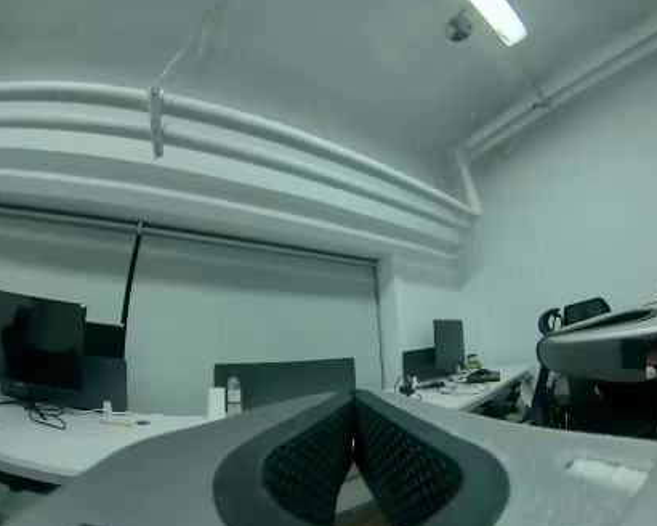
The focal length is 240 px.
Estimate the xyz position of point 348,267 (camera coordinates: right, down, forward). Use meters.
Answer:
(0.161, 0.033, 1.961)

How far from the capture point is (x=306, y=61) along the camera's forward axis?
1.725m

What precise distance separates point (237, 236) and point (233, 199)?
0.242 m

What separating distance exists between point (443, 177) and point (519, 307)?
166.7 centimetres

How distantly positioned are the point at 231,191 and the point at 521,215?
2.485 metres

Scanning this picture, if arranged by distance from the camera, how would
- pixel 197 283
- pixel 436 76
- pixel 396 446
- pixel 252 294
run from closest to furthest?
pixel 396 446 < pixel 197 283 < pixel 252 294 < pixel 436 76

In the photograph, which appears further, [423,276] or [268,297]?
[423,276]

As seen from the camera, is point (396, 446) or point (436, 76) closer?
point (396, 446)

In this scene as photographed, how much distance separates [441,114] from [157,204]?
2559 millimetres

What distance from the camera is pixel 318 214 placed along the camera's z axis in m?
1.730

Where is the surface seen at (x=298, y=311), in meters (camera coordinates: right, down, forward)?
(-0.206, 0.335, 1.651)

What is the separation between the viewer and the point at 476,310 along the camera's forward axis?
2.178 meters

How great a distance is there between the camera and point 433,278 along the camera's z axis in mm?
2167

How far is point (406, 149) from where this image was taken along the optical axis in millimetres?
2378

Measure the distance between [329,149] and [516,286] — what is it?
6.663ft

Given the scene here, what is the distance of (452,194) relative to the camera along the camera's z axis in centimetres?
243.4

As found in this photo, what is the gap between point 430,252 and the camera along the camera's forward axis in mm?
2228

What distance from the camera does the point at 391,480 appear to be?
0.073m

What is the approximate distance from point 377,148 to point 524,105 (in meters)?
1.494

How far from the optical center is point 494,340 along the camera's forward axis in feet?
6.438

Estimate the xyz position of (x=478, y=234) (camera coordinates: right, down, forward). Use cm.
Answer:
(158.2, -30.9, 228.6)

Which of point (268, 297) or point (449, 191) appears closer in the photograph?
point (268, 297)

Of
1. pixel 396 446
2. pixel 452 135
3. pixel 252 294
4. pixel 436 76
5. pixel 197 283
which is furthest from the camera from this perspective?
pixel 452 135
